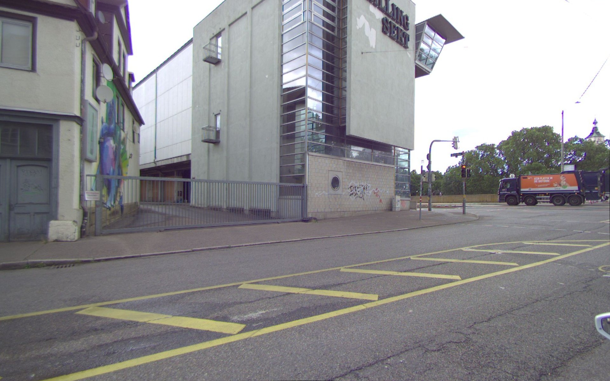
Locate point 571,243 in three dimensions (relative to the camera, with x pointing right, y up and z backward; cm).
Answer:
(735, -137, -870)

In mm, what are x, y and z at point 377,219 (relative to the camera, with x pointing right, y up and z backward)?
(3692, -1370, -16470)

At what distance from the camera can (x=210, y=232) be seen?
11.3 m

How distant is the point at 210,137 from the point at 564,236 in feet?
70.5

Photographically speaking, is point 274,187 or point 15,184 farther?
point 274,187

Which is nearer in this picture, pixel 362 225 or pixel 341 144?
pixel 362 225

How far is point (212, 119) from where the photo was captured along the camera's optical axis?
25043 mm

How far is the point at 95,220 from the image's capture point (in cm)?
1042

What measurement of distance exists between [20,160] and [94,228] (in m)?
2.75

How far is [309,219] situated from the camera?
1663 centimetres

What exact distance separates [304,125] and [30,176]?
11.9 m

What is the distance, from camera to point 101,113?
12985 millimetres

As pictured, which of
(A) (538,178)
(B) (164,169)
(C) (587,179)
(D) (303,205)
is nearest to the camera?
(D) (303,205)

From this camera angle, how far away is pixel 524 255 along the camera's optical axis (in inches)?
287

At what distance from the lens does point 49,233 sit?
9084 mm

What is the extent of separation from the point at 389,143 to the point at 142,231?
16965 millimetres

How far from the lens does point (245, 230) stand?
39.6ft

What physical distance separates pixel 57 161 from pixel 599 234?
17.3 m

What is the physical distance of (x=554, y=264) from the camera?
640cm

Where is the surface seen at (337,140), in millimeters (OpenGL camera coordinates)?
(1931, 3197, -19821)

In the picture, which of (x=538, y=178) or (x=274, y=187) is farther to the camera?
(x=538, y=178)

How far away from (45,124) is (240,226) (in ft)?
23.5

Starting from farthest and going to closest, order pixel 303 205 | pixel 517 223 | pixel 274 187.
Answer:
pixel 274 187 > pixel 303 205 > pixel 517 223
